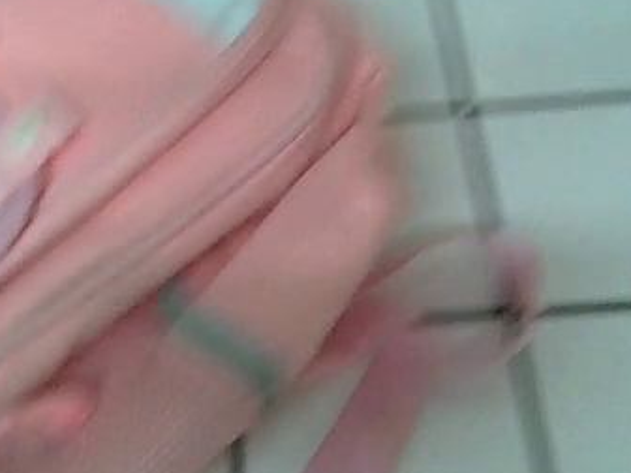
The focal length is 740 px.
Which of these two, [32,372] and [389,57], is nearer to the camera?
[32,372]

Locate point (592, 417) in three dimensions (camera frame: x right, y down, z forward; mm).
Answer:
(92, 60, 251)

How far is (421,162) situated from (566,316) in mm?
86

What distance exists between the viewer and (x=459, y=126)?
1.058ft

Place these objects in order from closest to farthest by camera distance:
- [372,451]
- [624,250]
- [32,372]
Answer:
[32,372] < [372,451] < [624,250]

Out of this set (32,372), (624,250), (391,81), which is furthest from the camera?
(391,81)

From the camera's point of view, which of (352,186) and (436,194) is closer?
(352,186)

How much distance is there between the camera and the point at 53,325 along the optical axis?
21.1cm

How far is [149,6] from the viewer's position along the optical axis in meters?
0.254

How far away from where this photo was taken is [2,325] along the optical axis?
8.34 inches

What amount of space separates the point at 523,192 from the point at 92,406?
7.31 inches

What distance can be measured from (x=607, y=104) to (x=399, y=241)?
0.115m

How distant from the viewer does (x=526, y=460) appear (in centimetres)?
24.5

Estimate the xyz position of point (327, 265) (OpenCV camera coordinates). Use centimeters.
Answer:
(0.4, 0.9, 23.0)

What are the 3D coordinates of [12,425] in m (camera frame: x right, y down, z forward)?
(-0.086, 0.053, 0.206)

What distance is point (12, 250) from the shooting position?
219 millimetres

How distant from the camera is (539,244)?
0.289 meters

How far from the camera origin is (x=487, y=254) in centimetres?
28.7

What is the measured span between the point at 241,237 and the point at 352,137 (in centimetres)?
4.9

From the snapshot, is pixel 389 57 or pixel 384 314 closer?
pixel 384 314

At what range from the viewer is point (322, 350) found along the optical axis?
0.876 ft

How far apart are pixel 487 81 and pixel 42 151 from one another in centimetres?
20.0

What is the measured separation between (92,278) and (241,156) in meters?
0.057
